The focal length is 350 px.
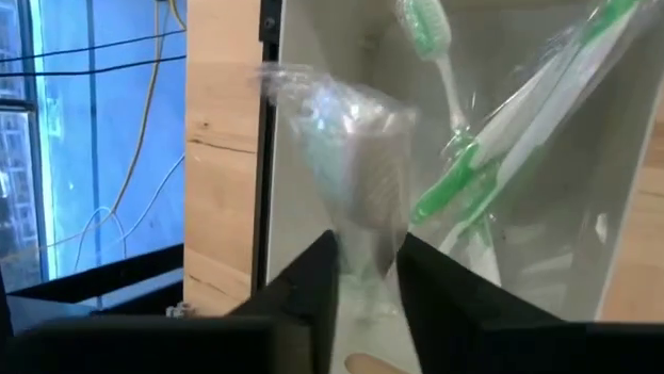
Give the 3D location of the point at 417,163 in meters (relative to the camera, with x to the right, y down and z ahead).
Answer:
(0.050, -0.014, 0.204)

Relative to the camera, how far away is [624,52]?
0.492 feet

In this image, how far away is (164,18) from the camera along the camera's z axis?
64.81 inches

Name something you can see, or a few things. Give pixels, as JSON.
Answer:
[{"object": "clear wrapper", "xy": [369, 257]}]

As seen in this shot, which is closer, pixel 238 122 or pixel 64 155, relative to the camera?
pixel 238 122

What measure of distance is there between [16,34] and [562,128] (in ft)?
11.06

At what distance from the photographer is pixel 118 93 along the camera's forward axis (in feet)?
6.29

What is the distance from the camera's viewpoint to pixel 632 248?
0.515ft

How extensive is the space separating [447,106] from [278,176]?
10.1 centimetres

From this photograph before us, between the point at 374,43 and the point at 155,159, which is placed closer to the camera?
the point at 374,43

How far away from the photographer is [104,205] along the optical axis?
2122 mm

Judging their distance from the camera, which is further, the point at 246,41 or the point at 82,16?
the point at 82,16

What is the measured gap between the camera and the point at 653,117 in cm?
14.8

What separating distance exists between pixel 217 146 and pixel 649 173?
0.921ft

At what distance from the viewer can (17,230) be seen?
2429 millimetres

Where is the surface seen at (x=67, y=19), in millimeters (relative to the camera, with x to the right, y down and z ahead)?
(-1626, -1030, 2112)

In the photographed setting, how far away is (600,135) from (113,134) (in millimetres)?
2319

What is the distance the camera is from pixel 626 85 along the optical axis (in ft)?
0.49
